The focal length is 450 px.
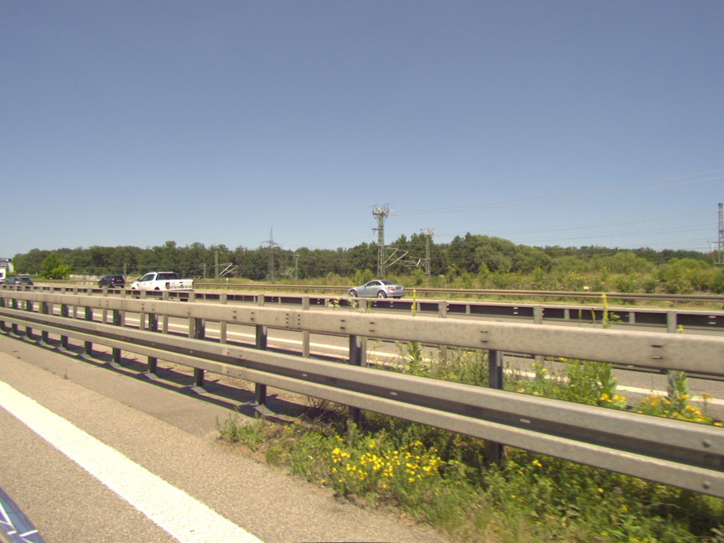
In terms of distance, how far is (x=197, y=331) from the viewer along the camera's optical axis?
12899 millimetres

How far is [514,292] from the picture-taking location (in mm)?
27159

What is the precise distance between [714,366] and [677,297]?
2392 centimetres

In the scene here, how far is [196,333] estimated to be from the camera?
496 inches

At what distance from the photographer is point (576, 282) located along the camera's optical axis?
2938cm

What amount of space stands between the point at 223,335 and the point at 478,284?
87.0ft

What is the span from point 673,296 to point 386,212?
42.5 meters

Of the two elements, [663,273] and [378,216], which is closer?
[663,273]

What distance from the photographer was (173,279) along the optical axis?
25482mm

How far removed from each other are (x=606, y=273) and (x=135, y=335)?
28053 millimetres

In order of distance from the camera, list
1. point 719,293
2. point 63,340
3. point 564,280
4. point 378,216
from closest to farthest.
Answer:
point 63,340 < point 719,293 < point 564,280 < point 378,216

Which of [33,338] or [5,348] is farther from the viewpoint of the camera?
[33,338]

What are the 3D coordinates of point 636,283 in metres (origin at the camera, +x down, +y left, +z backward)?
(0.64, -15.92, -26.60)

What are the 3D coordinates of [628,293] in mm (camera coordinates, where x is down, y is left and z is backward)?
(1096, -13537, -23356)

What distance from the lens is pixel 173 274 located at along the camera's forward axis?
25555 mm

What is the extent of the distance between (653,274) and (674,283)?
2.44 m

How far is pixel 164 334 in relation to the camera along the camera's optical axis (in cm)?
1155

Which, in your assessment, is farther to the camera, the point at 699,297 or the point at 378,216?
the point at 378,216

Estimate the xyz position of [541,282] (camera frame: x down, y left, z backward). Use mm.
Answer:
(704, -12266, -31302)

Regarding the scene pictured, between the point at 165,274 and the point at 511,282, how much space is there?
76.8 feet

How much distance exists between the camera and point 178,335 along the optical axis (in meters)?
11.7

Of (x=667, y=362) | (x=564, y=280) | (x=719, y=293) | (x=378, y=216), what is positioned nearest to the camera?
(x=667, y=362)

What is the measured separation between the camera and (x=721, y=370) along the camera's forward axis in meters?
2.29
